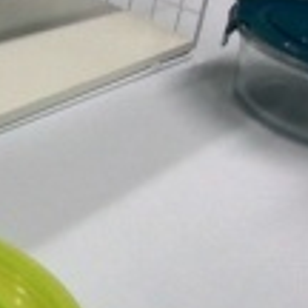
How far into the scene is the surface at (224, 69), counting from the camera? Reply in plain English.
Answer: From the lens, the surface at (224, 69) is about 52.9 cm away.
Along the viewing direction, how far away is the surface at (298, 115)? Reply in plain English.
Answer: The distance from the camera to the surface at (298, 115) comes out to 46.7 cm.
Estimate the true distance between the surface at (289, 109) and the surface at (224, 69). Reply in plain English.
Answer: Straight-line distance, the surface at (289, 109) to the surface at (224, 69): 7.8 cm.
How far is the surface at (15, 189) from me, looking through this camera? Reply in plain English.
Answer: The surface at (15, 189) sits 33.2 cm from the camera.
